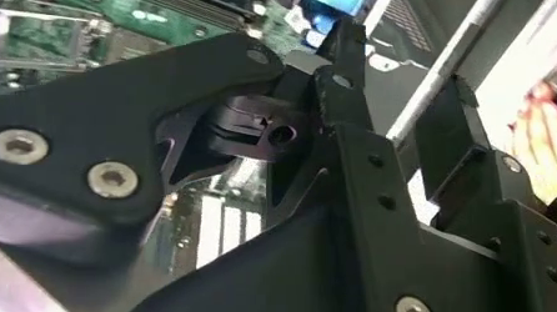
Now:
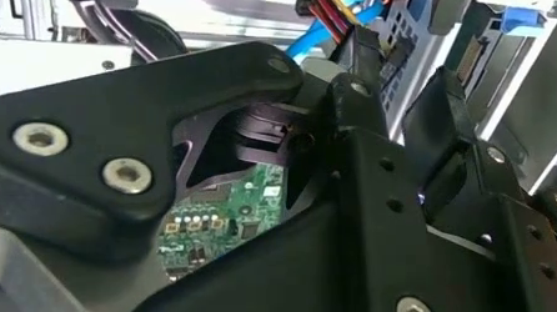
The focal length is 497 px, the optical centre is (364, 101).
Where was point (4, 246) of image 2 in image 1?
moved
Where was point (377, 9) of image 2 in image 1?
out of view
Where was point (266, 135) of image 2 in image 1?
moved
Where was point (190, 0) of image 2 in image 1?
out of view
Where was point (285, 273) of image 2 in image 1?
on the gripper
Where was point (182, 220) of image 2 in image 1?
hidden
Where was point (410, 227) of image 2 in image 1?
on the gripper
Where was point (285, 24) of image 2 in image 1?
out of view
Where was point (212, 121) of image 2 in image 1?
on the gripper
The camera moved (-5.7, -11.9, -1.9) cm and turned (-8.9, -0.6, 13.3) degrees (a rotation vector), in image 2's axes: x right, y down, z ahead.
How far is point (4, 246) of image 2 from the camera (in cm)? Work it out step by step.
Match in image 1: it moved, so can't triangulate
Depth ~ 6.5 cm
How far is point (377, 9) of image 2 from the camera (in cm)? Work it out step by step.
Match in image 1: out of view, so can't triangulate
Depth ~ 24.1 cm
